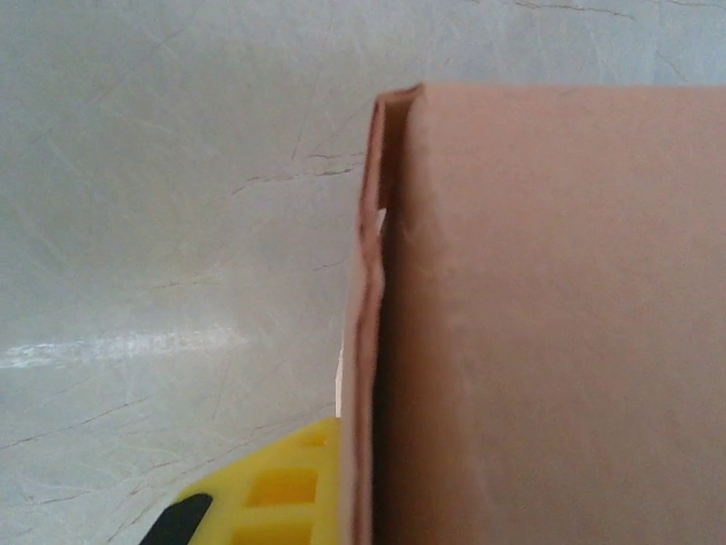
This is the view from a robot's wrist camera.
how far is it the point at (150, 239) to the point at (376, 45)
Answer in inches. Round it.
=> 3 inches
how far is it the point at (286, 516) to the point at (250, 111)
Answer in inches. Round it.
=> 3 inches
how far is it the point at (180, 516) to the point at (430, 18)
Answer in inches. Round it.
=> 5 inches
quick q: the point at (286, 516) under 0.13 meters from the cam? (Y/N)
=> Y
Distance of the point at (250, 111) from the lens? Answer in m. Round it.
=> 0.10 meters
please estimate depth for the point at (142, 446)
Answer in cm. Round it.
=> 13 centimeters
